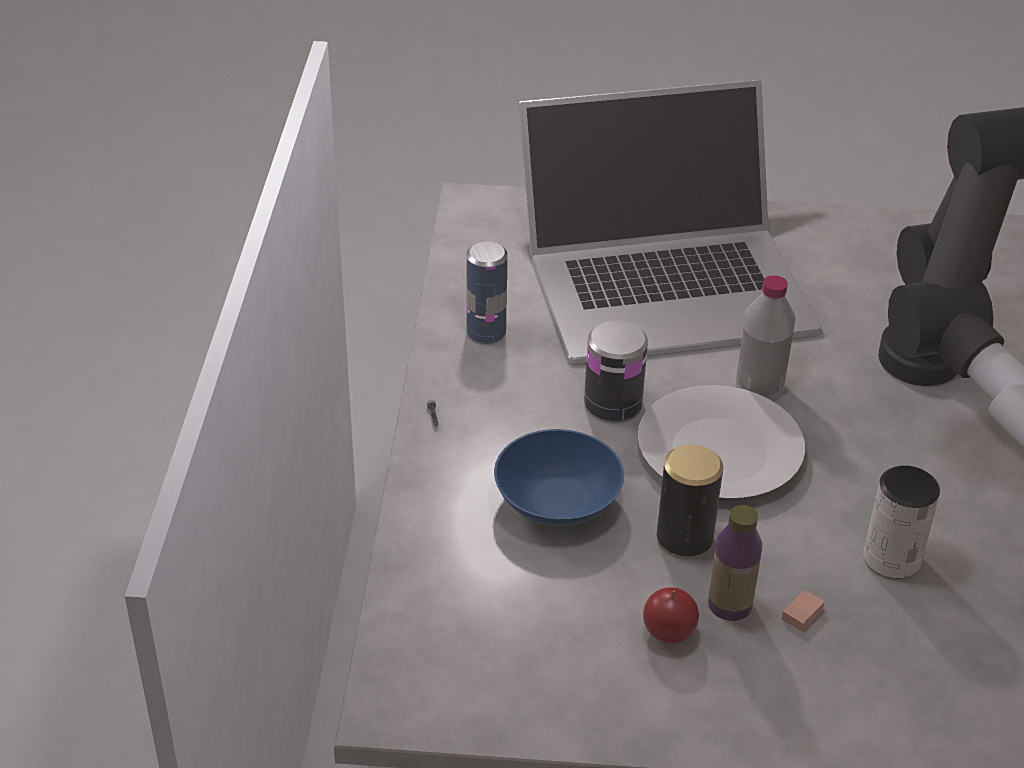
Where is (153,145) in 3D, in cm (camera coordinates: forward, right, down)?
(382.2, -84.0, -55.9)

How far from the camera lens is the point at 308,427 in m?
2.366

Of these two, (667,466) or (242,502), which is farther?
(242,502)

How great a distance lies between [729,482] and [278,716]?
0.744m

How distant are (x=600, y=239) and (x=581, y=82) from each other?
72.95 inches

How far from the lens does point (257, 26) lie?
426.6 cm

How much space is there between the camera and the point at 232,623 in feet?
6.295

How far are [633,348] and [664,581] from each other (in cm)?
30.3

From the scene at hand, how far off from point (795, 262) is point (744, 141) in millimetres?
187

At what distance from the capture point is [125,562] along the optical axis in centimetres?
281.3

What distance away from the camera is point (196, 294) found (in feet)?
11.125

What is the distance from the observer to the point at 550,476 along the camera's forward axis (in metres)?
1.966

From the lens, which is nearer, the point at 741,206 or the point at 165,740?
the point at 165,740

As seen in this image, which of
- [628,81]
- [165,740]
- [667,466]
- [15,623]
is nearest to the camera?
[165,740]

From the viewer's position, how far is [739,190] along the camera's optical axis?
233.2 cm

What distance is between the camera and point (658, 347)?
2145 mm

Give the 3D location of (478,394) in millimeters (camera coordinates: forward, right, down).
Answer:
(2085, -43, 13)
